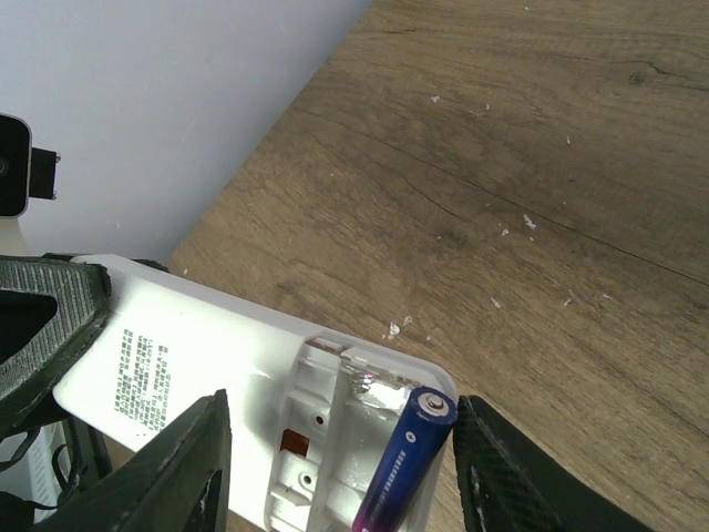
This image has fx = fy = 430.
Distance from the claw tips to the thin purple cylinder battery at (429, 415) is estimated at 0.02 metres.
